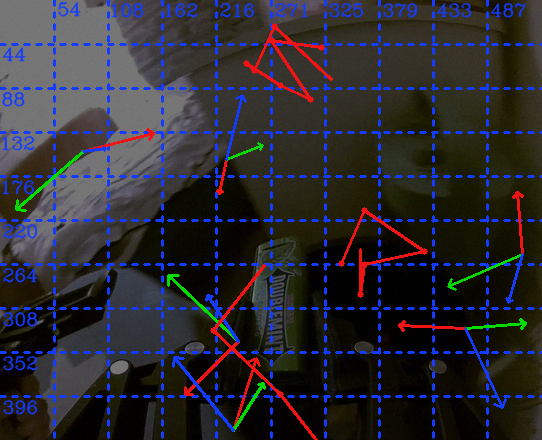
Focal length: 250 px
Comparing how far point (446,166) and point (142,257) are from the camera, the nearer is point (446,166).
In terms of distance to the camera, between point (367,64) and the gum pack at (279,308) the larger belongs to point (367,64).
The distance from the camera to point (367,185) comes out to 0.46m.
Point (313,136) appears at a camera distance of 0.44m.
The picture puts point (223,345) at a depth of 0.08m.
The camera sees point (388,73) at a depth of 0.30m.
